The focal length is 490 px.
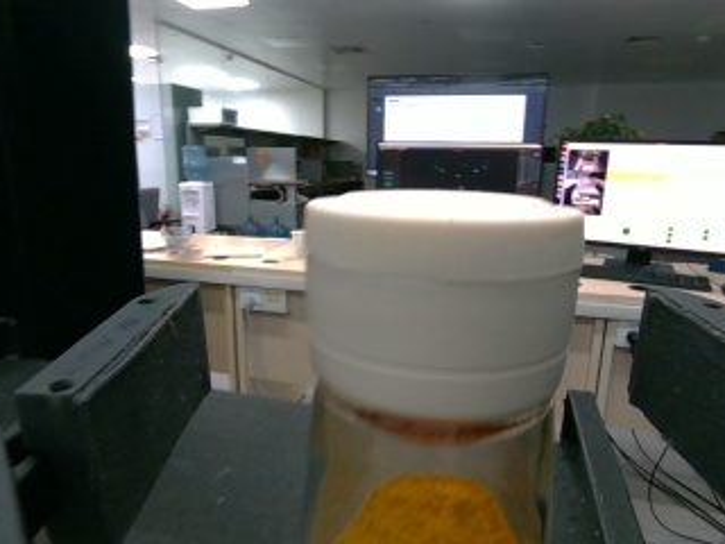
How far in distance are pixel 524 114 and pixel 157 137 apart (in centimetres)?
334.8

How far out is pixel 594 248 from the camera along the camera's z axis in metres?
1.716

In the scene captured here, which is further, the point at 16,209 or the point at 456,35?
the point at 456,35

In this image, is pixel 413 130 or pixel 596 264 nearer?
pixel 596 264

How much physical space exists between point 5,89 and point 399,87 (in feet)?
11.356

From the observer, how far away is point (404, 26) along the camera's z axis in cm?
471.1

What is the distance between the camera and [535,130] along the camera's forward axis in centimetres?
410.7

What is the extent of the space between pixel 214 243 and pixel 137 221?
1.800 ft

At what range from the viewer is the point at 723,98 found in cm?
537.9

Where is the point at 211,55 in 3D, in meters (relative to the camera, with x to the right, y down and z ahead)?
(-1.554, -2.236, 5.095)

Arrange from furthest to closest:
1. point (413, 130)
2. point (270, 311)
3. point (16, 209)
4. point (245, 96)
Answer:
point (245, 96), point (413, 130), point (270, 311), point (16, 209)

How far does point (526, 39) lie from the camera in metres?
4.818

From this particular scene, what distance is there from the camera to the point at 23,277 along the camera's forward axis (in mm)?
1145

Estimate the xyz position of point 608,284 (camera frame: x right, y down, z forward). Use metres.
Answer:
(0.685, 0.035, 1.358)

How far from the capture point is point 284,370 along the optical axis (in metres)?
1.594

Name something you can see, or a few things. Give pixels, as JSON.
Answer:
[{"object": "jar", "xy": [442, 295]}]

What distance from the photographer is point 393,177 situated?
5.700 feet

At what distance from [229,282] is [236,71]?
14.896ft
